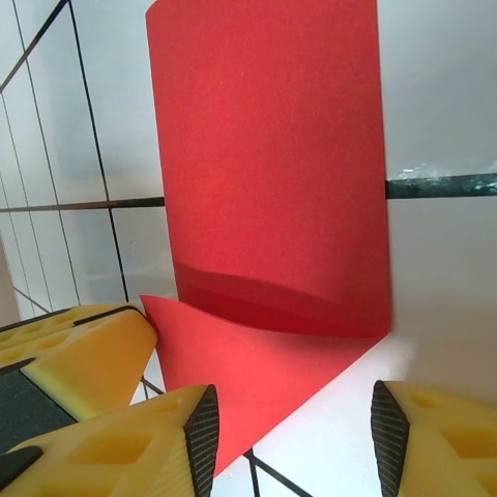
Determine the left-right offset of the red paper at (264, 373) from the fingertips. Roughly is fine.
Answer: left by 1 centimetre
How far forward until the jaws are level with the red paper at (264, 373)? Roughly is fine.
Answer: ~3 centimetres
